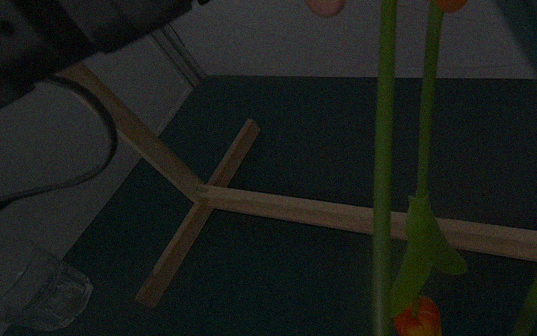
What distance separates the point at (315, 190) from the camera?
Around 49.0 centimeters
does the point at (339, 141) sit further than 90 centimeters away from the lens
Nope
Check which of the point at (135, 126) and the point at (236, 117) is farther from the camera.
The point at (236, 117)
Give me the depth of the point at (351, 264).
Around 39.6 centimeters
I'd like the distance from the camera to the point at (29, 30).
Around 12.7 centimeters
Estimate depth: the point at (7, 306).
Around 49.1 centimeters
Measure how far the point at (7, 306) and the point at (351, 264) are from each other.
Around 37.6 centimeters
